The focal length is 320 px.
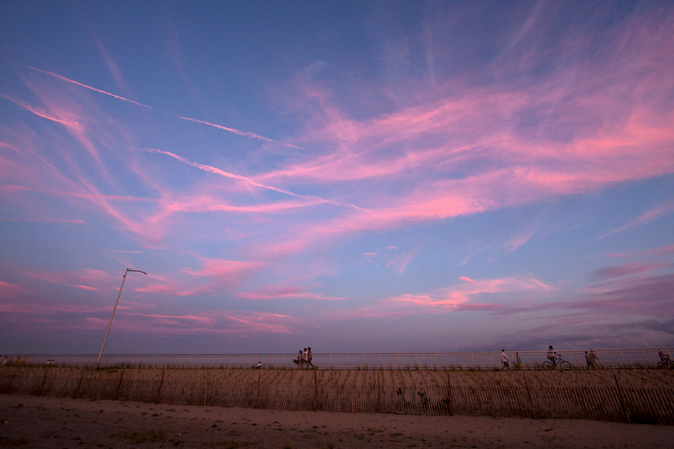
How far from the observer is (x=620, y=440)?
52.2 feet

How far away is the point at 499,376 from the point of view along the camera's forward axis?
94.5 feet

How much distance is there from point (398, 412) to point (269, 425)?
8.76 meters

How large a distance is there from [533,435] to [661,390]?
29.4 feet

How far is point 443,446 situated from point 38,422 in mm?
20410

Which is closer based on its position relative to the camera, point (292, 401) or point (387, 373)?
point (292, 401)

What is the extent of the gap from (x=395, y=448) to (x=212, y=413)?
45.5 ft

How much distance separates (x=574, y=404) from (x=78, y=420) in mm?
29244

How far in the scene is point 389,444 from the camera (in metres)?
15.2

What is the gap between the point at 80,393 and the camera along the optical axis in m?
27.2

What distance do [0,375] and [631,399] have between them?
51.3 m

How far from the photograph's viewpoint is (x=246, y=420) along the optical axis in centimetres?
2019

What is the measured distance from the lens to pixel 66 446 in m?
12.8

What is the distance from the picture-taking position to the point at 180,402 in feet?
82.6

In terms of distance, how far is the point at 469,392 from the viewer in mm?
21797

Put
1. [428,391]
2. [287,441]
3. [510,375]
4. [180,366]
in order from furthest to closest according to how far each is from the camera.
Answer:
[180,366]
[510,375]
[428,391]
[287,441]

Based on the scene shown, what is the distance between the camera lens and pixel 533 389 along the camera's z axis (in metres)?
21.0

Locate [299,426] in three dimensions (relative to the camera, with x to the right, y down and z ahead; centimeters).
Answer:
(-219, 1185, 1898)

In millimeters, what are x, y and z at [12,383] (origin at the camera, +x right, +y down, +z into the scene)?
(-29634, 14501, 29531)

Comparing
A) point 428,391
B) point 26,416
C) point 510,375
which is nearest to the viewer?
point 26,416

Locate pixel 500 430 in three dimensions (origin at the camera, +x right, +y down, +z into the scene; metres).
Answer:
(9.08, 11.47, 18.02)

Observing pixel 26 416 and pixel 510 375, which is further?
pixel 510 375
